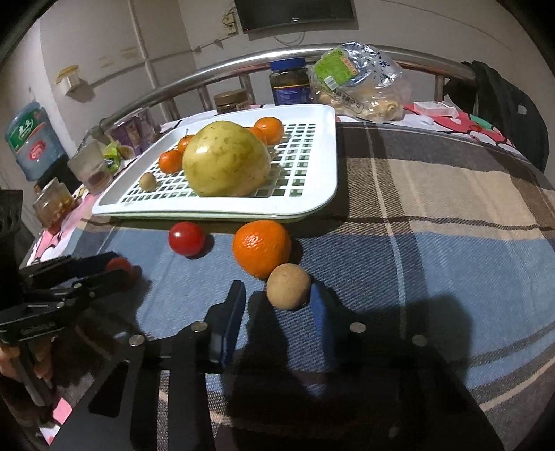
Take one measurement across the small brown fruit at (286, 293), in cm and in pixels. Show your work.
Physical size ≈ 2.8 cm
Endpoints: (283, 310), (293, 263)
Size in pixels = √((293 − 283)² + (310 − 263)²) = 48 px
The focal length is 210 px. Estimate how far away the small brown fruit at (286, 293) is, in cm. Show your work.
Depth = focal length × physical size / size in pixels = 210 × 2.8 / 48 = 12.2 cm
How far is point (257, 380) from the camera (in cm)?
9.9
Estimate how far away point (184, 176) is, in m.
0.253
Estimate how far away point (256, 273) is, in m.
0.133
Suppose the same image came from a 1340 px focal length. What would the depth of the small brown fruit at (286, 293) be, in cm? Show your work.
Depth = focal length × physical size / size in pixels = 1340 × 2.8 / 48 = 78.2 cm
